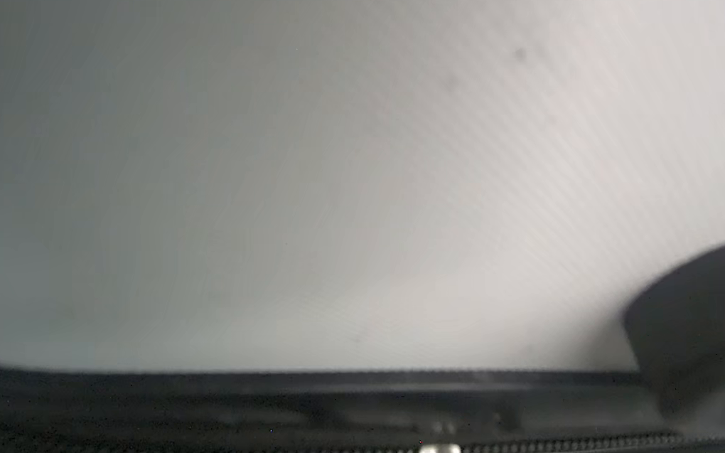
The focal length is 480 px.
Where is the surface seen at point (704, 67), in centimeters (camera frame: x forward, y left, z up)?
(4.1, -3.3, 1.4)

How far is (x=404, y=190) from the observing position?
53 millimetres

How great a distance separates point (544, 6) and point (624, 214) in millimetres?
26

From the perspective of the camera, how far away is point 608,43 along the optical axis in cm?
4.1

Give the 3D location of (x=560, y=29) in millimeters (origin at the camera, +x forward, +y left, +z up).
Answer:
(41, -18, 17)

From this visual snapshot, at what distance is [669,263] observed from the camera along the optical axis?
0.188 feet

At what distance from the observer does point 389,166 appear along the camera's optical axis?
52 millimetres

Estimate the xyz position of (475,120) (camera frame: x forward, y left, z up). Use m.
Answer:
(0.047, -0.012, 0.010)

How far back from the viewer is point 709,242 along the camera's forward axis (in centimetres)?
5.4

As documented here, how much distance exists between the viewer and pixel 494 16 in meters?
0.041

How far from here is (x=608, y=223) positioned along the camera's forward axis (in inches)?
2.09

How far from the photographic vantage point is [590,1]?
3.9cm

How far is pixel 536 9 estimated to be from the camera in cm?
4.0
